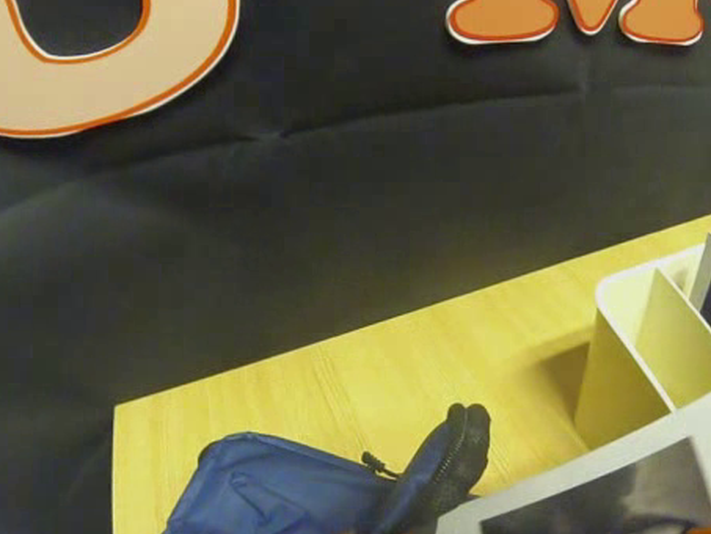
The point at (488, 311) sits 654 mm from the camera.
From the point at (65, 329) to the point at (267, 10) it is 429 mm.
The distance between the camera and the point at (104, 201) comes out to 432 mm.
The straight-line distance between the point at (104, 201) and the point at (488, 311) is 492 mm.
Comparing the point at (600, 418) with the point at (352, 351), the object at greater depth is the point at (352, 351).
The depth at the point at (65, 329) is 499 mm.
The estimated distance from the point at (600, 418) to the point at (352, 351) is 323 mm.
